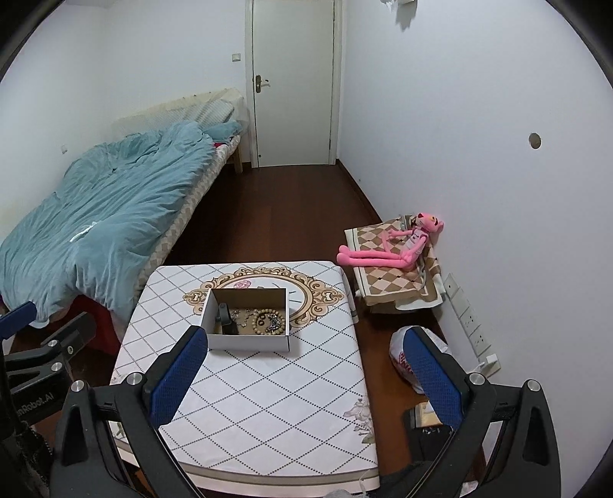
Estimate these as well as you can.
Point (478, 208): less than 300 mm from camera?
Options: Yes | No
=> No
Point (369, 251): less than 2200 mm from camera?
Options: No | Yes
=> Yes
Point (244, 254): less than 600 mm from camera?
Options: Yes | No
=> No
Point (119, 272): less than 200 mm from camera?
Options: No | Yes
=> No
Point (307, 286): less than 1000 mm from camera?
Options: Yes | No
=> Yes
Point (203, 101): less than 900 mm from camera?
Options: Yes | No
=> No
